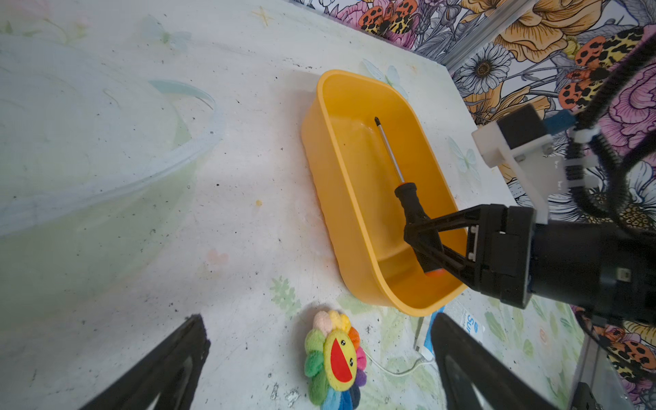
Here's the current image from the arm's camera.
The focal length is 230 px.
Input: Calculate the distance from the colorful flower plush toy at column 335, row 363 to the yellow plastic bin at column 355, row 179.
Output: 0.195 m
